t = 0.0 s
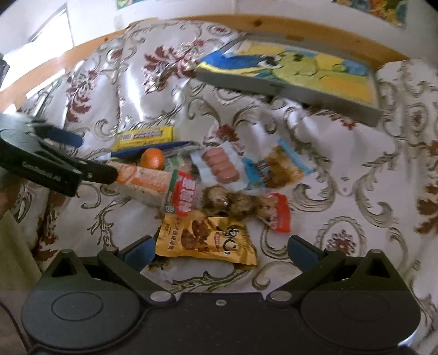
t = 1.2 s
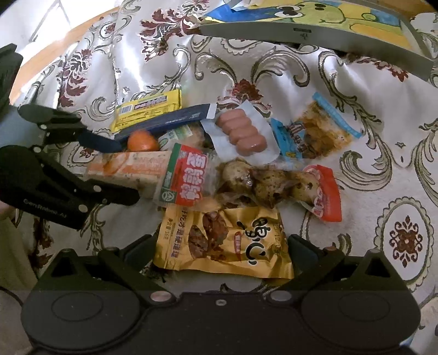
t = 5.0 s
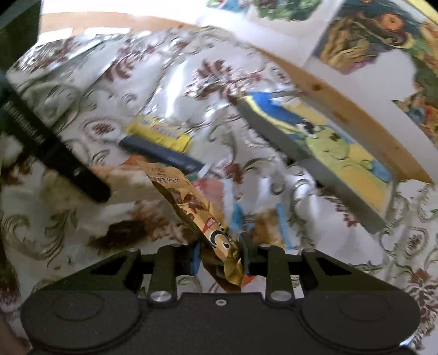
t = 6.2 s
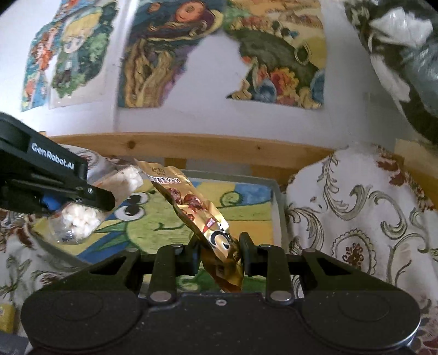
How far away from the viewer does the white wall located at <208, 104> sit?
454 mm
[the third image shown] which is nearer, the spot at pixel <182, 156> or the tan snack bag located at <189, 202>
the tan snack bag located at <189, 202>
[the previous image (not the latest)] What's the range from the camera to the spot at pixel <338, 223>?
250 mm
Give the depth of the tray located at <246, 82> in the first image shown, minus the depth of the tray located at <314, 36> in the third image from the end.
133 mm
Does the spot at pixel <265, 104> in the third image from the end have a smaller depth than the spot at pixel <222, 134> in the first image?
yes
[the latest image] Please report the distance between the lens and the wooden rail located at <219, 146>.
416 mm
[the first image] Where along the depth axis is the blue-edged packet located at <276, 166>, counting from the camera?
276 mm
